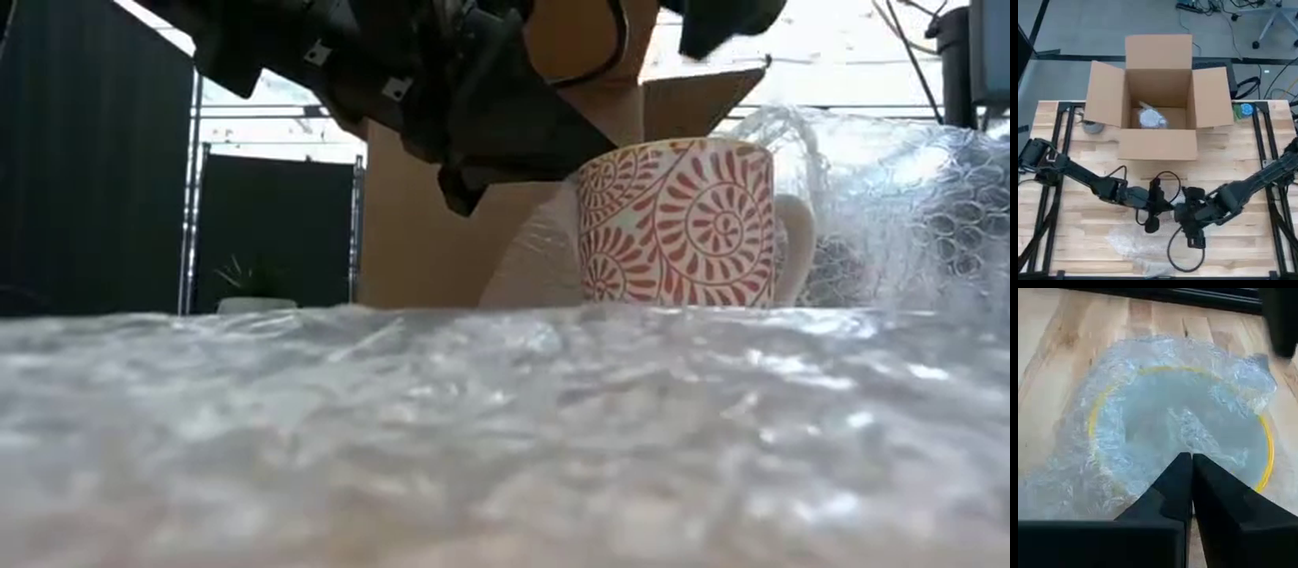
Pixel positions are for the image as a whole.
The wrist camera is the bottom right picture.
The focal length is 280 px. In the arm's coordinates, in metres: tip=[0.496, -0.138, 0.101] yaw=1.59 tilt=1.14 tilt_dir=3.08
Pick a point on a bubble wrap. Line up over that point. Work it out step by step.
Bubble wrap: pixel (1184, 428)
Going straight down, the gripper lands at: (1159, 556)
Error right in the picture ≈ -0.004 m
Error up in the picture ≈ 0.022 m
Picture right, in the arm's axes = (cos(yaw), sin(yaw)) = (cos(1.59), sin(1.59)) = (-0.019, 1.000)
Picture up, in the arm's axes = (-sin(yaw), cos(yaw)) = (-1.000, -0.019)
Move = error right × picture right + error up × picture up = -0.004 × (-0.019, 1.000) + 0.022 × (-1.000, -0.019) = (-0.022, -0.004) m
Goal = tip + move = (0.496, -0.138) + (-0.022, -0.004) = (0.474, -0.142) m
Distance to move = √((-0.022)² + (-0.004)²) = 0.022 m
Lined up already (within 0.02 m)? 0.022 ≥ 0.02, so no
